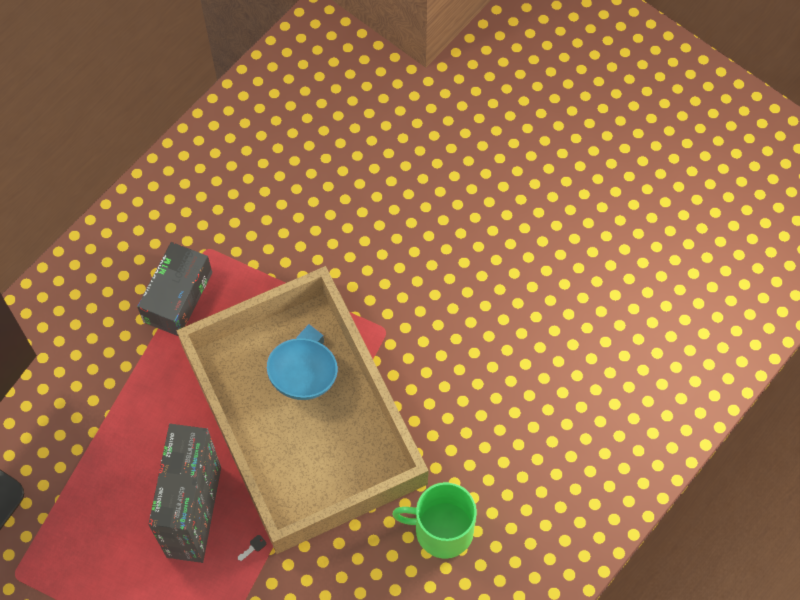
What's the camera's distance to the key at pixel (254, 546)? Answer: It's about 2.57 m away.
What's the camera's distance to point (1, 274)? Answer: It's about 3.54 m away.
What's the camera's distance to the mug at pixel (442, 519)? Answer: It's about 2.59 m away.
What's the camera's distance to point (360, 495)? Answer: It's about 2.53 m away.
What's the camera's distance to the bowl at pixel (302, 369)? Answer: It's about 2.66 m away.
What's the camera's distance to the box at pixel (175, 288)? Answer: It's about 2.67 m away.
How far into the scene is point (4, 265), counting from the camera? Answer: 3.55 m.
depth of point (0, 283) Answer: I'd estimate 3.53 m.
